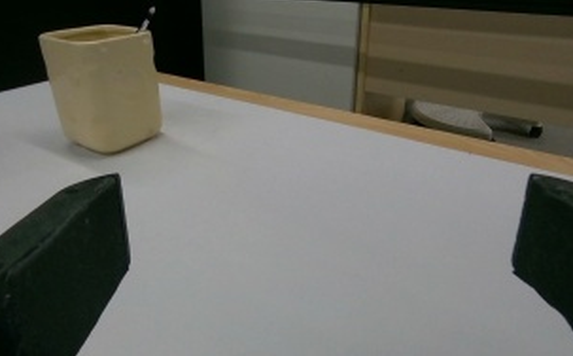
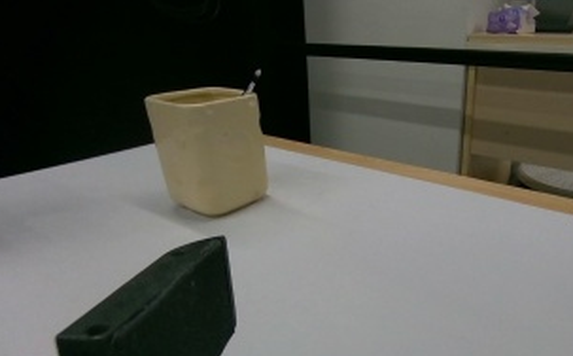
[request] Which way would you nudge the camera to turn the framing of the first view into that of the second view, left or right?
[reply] Left.
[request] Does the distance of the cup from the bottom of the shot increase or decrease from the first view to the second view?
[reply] Decrease.
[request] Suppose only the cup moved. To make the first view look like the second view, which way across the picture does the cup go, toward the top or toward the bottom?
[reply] Toward the bottom.
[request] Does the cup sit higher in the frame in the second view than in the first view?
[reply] No.
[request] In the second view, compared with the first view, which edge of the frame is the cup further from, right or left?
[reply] Left.
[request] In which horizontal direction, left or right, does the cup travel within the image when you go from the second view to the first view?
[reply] Left.
